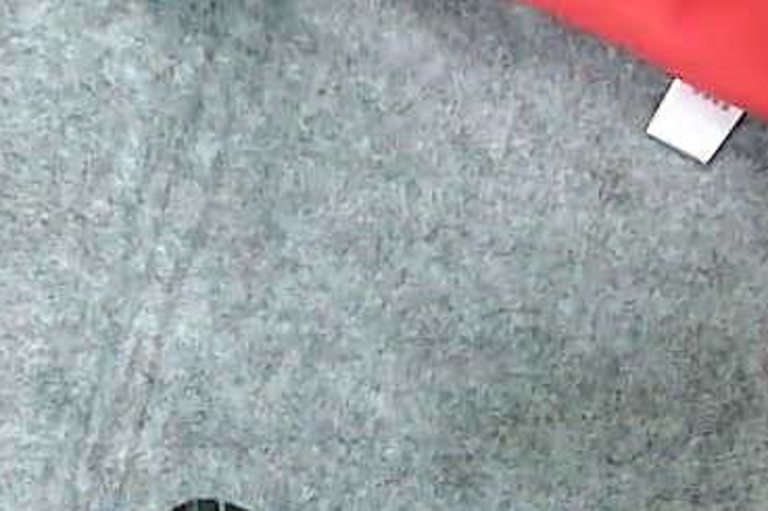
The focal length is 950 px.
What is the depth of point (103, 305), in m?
0.206
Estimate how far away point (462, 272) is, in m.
0.200
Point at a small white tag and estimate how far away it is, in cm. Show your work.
Location: (691, 122)
Edge pixels: (661, 104), (727, 139)
Apparent size = √((727 − 661)² + (139 − 104)²) = 75 px
Real size ≈ 1.5 cm
Distance from the camera = focal length × real size ÷ apparent size = 950 × 1.5 ÷ 75 = 19.0 cm
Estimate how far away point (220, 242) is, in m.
0.203
